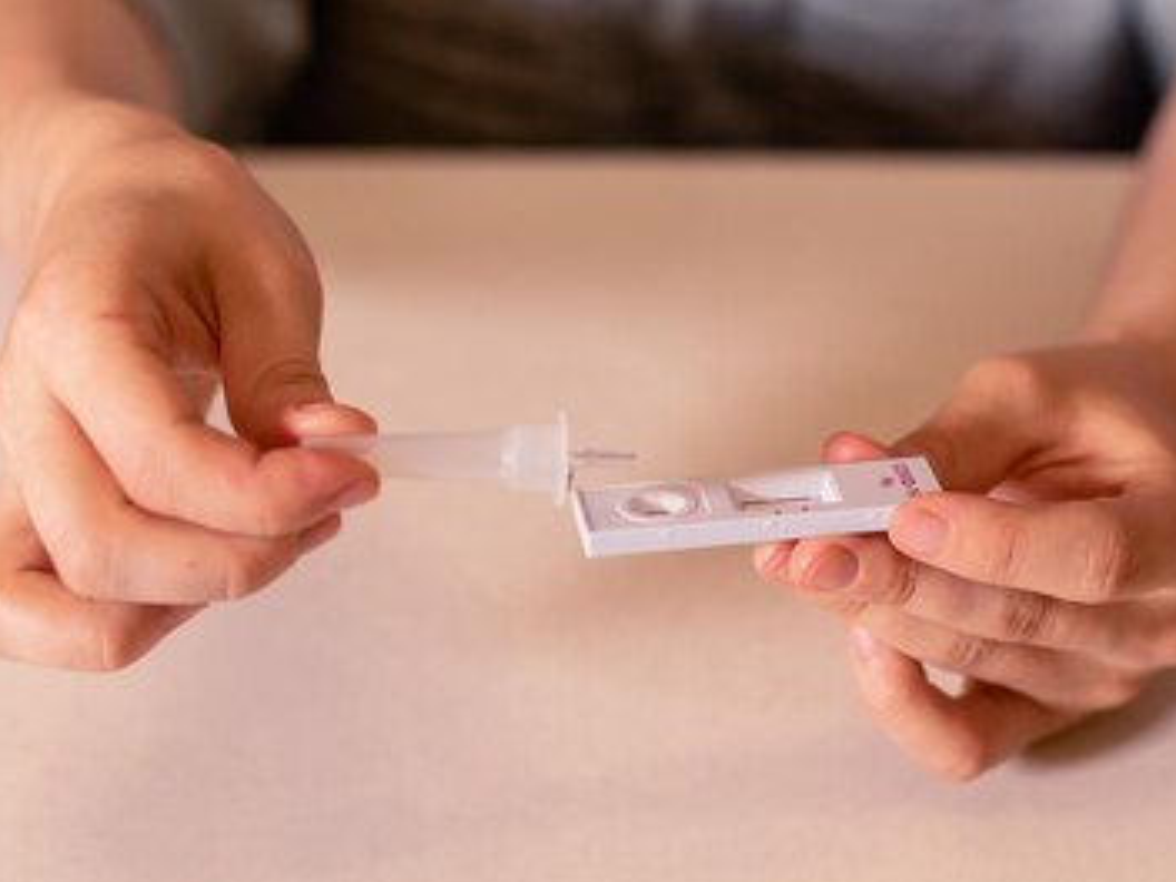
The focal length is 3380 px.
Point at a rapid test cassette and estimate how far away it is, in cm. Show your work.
Position in the image: (746, 506)
Edges: (576, 526), (937, 486)
Apparent span = sqrt((937 - 576)^2 + (526 - 486)^2) = 363 px
True span: about 6.6 cm
Distance = focal length * true span / apparent span = 3380 * 6.6 / 363 = 61.5 cm
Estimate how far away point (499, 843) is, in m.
0.652
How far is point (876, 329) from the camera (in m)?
0.797
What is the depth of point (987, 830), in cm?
65.7
